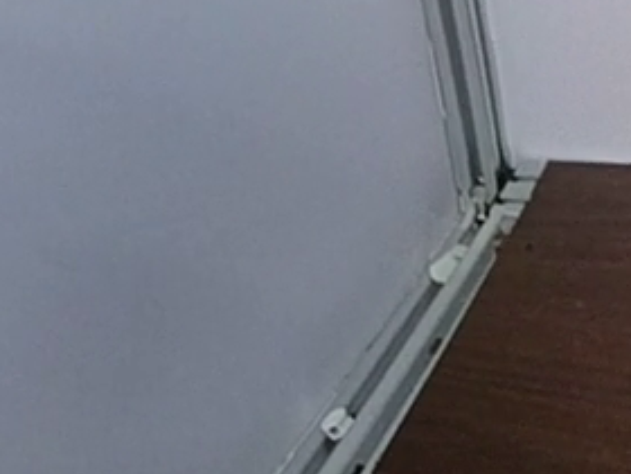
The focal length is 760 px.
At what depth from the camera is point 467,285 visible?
1.316 ft

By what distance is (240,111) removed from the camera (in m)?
0.318

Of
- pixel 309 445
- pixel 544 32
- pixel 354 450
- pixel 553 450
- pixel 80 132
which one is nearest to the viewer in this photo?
pixel 80 132

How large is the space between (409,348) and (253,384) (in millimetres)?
85

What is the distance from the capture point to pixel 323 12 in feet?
1.194

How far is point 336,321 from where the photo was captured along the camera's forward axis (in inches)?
15.35

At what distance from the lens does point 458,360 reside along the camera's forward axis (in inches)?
13.11

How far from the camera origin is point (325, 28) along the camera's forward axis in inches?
14.46

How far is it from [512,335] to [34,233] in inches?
8.34

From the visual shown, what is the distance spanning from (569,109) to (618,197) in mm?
84

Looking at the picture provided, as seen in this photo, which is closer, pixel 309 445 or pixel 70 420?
pixel 70 420

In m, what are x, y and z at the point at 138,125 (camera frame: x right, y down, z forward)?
(-0.065, -0.040, 0.270)

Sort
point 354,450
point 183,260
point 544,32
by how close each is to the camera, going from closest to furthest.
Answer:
point 183,260, point 354,450, point 544,32

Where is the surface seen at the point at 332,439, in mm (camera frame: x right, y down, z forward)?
(8, 100, 367)

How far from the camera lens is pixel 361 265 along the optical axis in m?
0.407

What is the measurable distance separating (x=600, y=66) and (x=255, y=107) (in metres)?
0.239

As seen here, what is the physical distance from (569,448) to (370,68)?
229mm

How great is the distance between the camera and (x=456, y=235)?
48.6 cm

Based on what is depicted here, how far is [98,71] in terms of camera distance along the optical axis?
0.825ft

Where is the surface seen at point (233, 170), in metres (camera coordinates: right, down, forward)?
(-0.035, -0.028, 0.317)

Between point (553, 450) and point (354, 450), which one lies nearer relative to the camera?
point (553, 450)

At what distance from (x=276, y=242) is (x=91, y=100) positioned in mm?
122

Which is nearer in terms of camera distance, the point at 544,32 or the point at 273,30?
the point at 273,30
